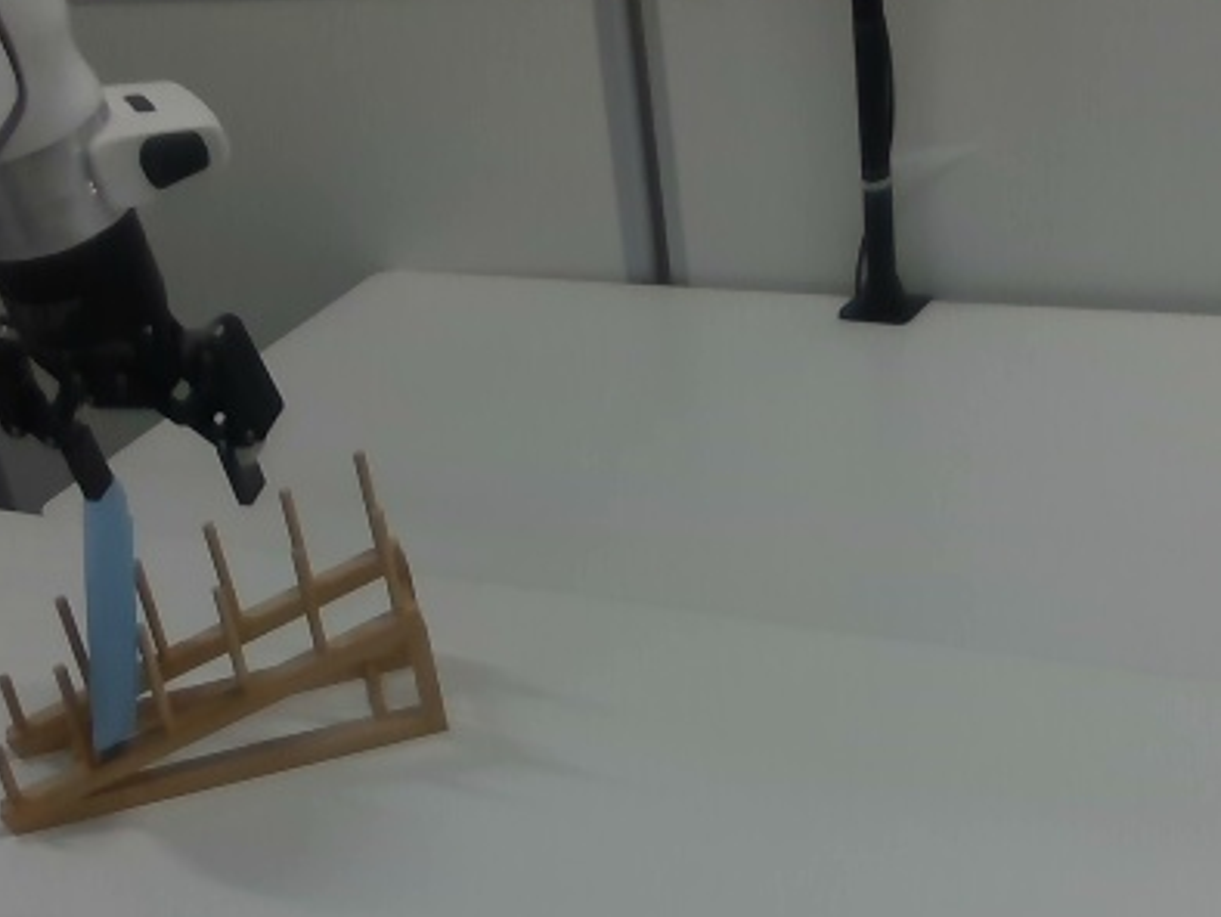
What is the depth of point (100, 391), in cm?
95.1
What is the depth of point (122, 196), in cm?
86.3
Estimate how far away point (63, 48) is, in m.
0.828
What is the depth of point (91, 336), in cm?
89.5
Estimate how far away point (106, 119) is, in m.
0.859
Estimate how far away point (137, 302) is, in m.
0.901
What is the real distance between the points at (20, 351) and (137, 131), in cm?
15.3
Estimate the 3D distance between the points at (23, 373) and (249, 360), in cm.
12.5
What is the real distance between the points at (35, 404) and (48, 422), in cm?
2.4
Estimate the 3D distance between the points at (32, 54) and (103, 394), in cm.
19.0
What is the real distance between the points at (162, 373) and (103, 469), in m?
0.108
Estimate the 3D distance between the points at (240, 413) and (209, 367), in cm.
2.9
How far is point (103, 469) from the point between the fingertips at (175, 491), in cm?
4.5
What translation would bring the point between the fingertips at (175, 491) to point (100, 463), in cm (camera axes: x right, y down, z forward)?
-4.2, -1.6, 0.9
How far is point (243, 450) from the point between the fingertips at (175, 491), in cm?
6.6
